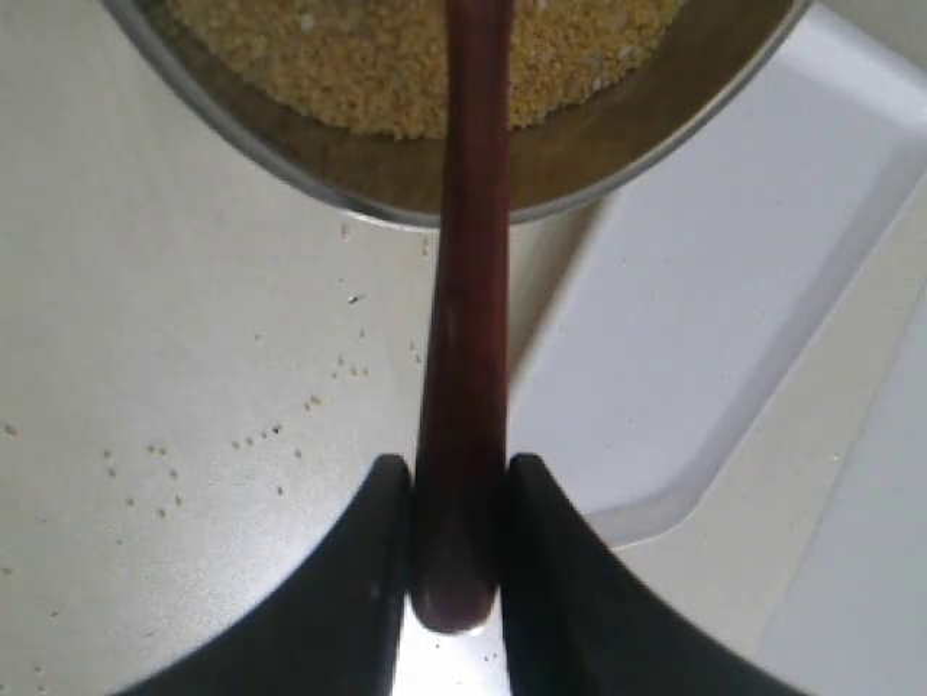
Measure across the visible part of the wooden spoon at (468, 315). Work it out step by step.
Real span: about 1.1 cm
Edges: (432, 313), (505, 318)
Span in the image = sqrt((505 - 432)^2 + (318 - 313)^2) = 73 px
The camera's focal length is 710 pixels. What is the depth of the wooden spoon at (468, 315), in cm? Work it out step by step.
Distance from the camera = focal length * real span / span in the image = 710 * 1.1 / 73 = 10.7 cm
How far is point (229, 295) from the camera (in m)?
0.182
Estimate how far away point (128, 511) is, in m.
0.204
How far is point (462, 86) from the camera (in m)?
0.114
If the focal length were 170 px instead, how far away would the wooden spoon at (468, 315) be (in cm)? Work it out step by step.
Distance from the camera = focal length * real span / span in the image = 170 * 1.1 / 73 = 2.6 cm
